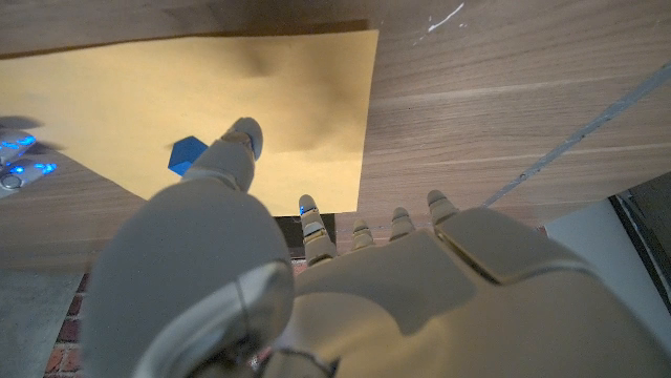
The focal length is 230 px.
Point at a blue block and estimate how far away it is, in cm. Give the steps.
Pixel: (186, 155)
Edge pixels: (170, 169), (196, 139)
Span in the image = sqrt((196 - 170)^2 + (169 - 139)^2) = 40 px
Actual span: about 3.5 cm
Distance from the camera = focal length * actual span / span in the image = 230 * 3.5 / 40 = 20.1 cm
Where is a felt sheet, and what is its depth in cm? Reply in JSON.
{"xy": [157, 95], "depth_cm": 17.7}
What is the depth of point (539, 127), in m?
0.235
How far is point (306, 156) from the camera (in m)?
0.258
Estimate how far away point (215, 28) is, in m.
0.138
